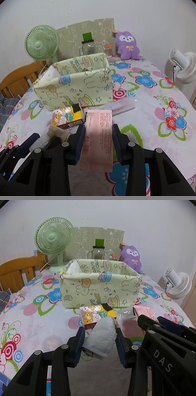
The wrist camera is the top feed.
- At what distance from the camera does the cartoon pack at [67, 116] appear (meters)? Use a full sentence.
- From the lens, the cartoon pack at [67, 116] is about 0.192m away.
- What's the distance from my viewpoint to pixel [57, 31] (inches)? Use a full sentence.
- From the viewpoint of this photo, pixel [57, 31] is 19.2in away.
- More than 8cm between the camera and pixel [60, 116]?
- Yes
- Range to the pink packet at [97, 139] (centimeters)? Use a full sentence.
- From the lens, the pink packet at [97, 139] is about 10.8cm away.
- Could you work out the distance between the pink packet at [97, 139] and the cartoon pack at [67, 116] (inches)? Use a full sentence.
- The pink packet at [97, 139] and the cartoon pack at [67, 116] are 4.2in apart.
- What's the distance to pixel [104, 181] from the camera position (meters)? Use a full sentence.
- Seen from the camera, pixel [104, 181] lies at a depth of 0.101m.
